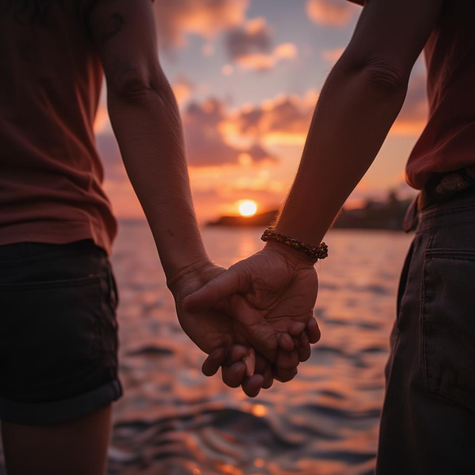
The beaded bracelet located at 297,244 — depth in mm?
about 676 mm
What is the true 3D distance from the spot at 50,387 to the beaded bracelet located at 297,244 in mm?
about 299 mm
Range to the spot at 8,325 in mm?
about 657 mm
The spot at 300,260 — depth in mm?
about 691 mm
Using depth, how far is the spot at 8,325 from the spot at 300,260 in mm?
about 314 mm
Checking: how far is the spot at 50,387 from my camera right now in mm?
about 664 mm
